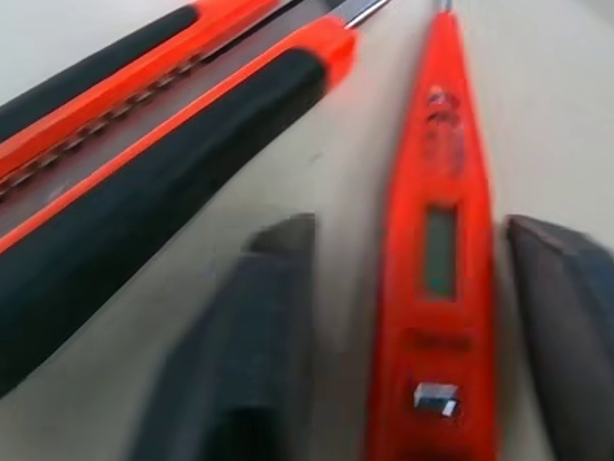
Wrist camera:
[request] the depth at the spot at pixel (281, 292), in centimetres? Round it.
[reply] 9 centimetres
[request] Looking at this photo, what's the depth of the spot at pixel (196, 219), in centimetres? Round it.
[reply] 11 centimetres
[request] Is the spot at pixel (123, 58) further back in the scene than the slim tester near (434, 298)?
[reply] Yes
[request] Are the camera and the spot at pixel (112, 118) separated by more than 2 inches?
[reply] Yes
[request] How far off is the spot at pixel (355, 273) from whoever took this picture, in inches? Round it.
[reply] 4 inches
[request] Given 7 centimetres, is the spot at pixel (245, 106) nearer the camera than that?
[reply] No
